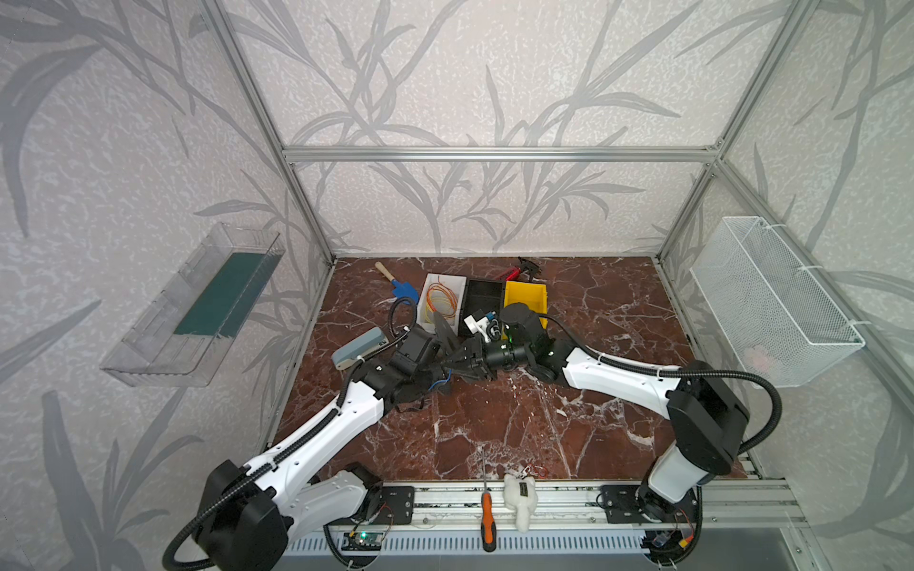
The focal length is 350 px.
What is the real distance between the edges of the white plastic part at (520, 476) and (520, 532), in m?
0.101
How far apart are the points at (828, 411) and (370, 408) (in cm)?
86.7
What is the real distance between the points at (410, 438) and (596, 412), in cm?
46.7
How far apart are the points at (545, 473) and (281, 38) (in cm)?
113.5
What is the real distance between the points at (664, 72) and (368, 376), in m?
0.941
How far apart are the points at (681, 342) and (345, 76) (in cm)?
114.1
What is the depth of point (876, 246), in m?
0.609
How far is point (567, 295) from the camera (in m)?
1.132
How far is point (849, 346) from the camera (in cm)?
59.7
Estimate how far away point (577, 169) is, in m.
1.034
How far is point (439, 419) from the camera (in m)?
0.879
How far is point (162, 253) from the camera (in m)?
0.628
